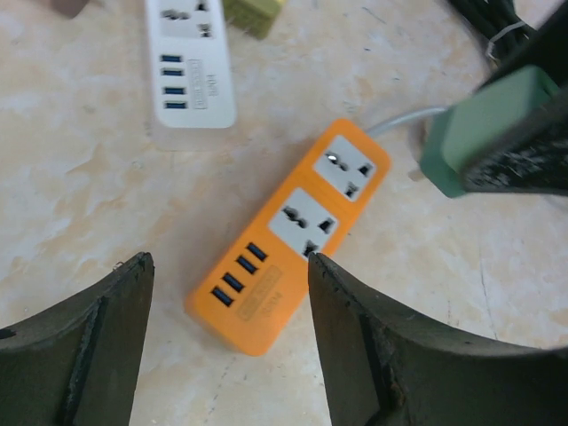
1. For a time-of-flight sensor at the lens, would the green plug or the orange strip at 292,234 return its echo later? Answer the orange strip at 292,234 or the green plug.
the orange strip
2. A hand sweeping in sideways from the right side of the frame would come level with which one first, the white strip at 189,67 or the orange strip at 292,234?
the orange strip
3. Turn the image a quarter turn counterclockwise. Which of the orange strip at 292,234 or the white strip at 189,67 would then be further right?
the orange strip
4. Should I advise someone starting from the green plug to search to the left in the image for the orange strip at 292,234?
yes
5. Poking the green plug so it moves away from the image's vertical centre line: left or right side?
left
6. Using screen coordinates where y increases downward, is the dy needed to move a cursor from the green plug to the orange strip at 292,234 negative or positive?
positive
